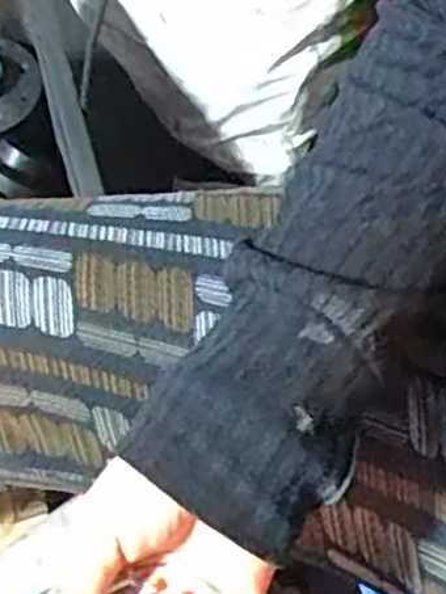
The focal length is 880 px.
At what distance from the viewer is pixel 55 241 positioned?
42.2 centimetres

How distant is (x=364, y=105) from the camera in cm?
36.6

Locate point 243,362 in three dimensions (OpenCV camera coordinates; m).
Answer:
(0.007, 0.024, 0.330)

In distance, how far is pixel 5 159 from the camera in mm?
635

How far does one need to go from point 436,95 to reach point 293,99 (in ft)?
1.513

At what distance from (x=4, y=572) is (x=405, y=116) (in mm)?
344

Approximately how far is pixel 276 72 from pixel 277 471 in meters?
0.536

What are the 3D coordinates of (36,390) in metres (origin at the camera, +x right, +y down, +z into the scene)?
(-0.088, 0.044, 0.415)

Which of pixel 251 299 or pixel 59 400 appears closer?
pixel 251 299

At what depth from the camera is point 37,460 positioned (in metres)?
0.442

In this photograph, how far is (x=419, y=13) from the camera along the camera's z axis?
372 millimetres

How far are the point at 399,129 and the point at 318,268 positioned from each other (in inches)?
2.64

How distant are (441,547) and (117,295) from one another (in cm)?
18.9

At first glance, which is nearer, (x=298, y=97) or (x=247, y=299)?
(x=247, y=299)

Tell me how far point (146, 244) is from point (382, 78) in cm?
13.7

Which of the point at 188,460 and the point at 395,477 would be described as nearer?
the point at 188,460

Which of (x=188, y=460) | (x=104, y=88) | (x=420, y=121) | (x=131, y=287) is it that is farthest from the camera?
(x=104, y=88)

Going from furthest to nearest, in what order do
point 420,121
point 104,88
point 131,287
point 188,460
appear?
point 104,88
point 131,287
point 420,121
point 188,460

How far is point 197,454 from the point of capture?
0.320 meters

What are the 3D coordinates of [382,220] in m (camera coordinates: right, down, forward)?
(0.062, -0.030, 0.346)

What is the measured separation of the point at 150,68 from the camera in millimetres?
778

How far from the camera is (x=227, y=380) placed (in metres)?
0.328

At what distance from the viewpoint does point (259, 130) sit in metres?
0.819
